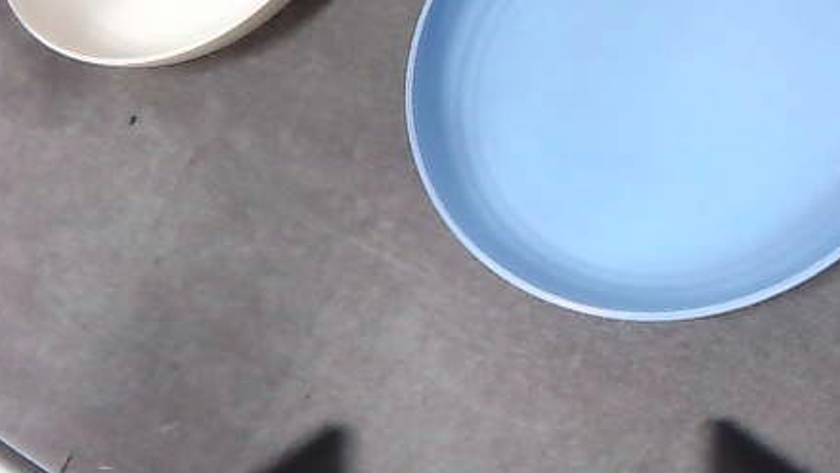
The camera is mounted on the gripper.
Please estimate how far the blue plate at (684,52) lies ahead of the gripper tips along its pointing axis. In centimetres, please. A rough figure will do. 24
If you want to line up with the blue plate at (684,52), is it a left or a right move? right
